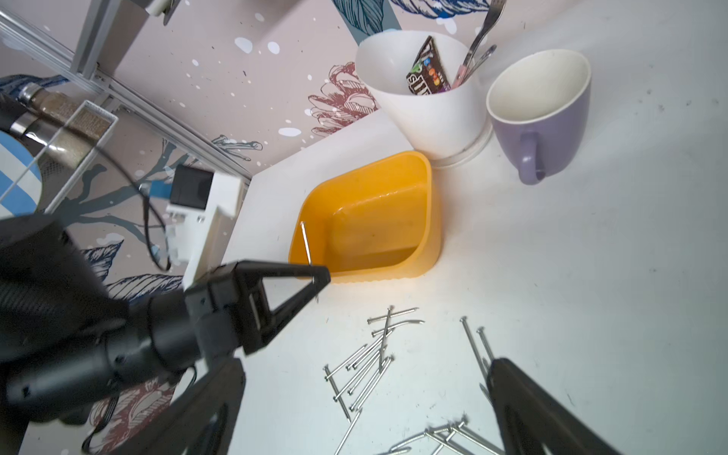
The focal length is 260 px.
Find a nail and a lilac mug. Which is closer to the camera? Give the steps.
Nail: pixel (360, 349), depth ~ 34.3 cm
Lilac mug: pixel (537, 101), depth ~ 28.4 cm
Compare the depths: 28.4 < 34.3
Closer: lilac mug
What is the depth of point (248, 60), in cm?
54.0
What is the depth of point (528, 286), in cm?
26.5
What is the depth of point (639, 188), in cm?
24.6
